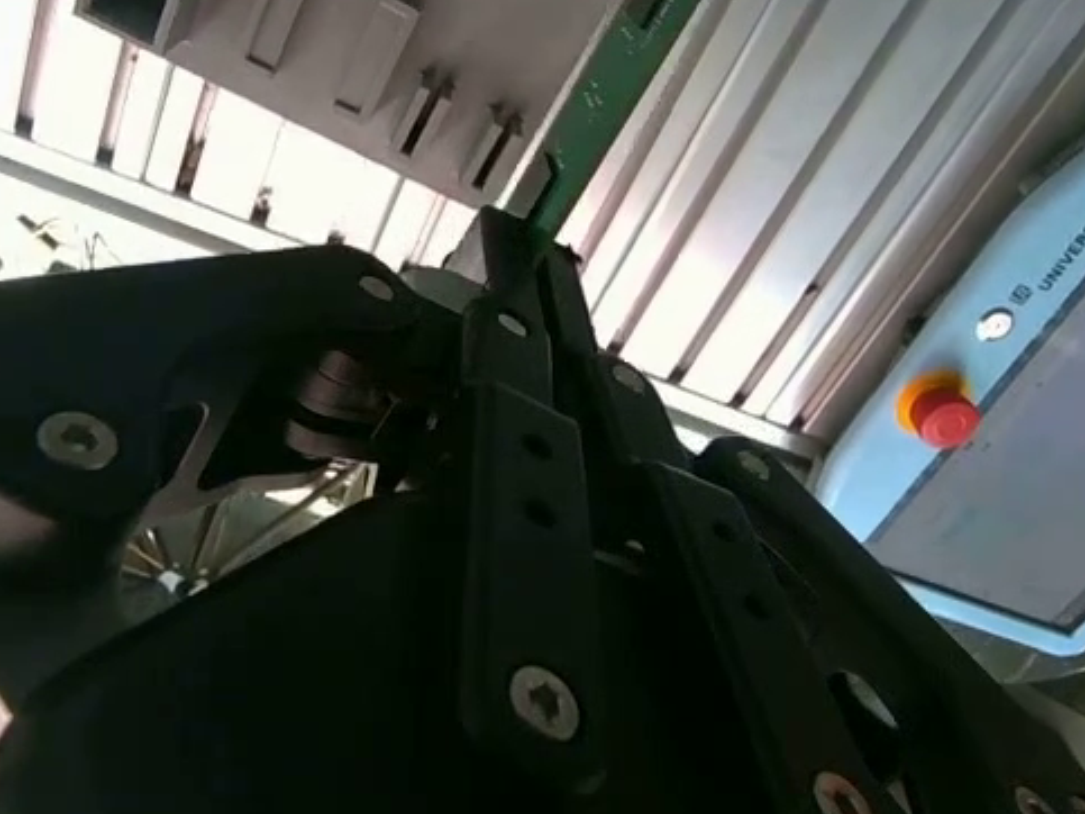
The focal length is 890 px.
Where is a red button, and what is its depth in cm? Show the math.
Pixel: (944, 417)
Endpoints: (921, 395), (967, 441)
Span in the image = sqrt((967 - 921)**2 + (441 - 395)**2) = 65 px
True span ~ 3.1 cm
Depth = focal length * true span / span in the image = 890 * 3.1 / 65 = 42.4 cm
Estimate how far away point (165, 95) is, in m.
0.419
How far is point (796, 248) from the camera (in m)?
0.450
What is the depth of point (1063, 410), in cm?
45.5
